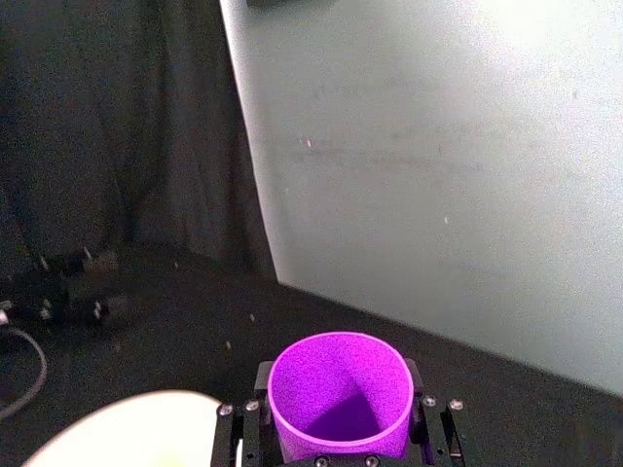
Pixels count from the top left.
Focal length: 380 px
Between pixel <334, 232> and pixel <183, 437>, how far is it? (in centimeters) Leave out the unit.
66
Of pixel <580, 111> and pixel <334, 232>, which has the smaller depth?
pixel <580, 111>
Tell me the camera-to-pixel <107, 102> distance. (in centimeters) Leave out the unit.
78
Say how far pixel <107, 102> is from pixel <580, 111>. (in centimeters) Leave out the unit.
84
